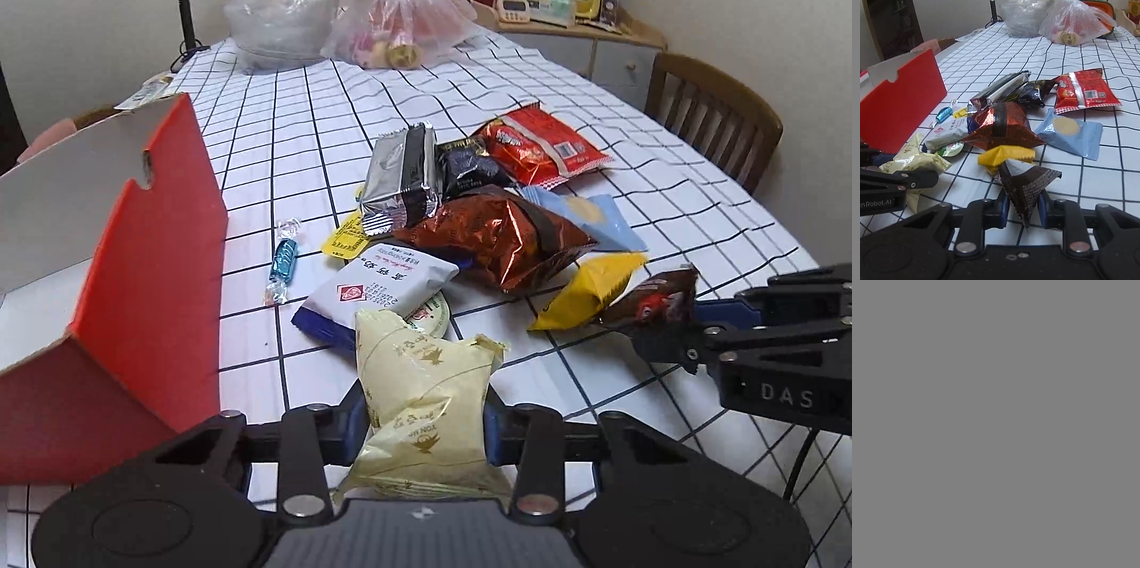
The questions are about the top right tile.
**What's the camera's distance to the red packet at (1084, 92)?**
0.272 m

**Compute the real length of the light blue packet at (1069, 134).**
0.078 m

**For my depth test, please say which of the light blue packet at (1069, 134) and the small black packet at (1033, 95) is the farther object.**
the small black packet

